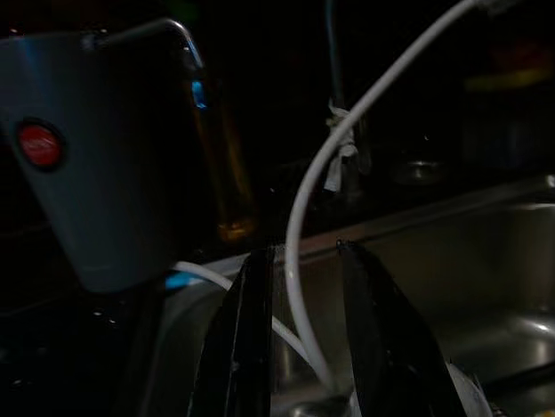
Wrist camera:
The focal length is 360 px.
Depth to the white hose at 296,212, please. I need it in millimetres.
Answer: 302
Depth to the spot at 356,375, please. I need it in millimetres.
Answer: 84
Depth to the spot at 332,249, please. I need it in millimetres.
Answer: 432
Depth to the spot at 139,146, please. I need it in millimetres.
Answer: 351
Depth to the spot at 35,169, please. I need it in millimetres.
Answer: 320
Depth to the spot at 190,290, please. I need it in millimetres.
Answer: 405
